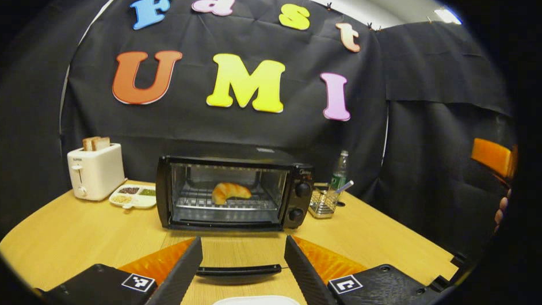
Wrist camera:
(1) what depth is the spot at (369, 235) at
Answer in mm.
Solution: 401 mm
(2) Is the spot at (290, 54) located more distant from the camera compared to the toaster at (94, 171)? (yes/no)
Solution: yes
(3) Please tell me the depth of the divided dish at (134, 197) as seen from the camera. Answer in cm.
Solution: 39.0 cm
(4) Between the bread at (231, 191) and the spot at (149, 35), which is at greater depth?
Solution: the spot at (149, 35)
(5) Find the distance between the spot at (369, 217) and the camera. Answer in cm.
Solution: 51.2 cm
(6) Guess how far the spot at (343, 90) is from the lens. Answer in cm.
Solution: 83.7 cm
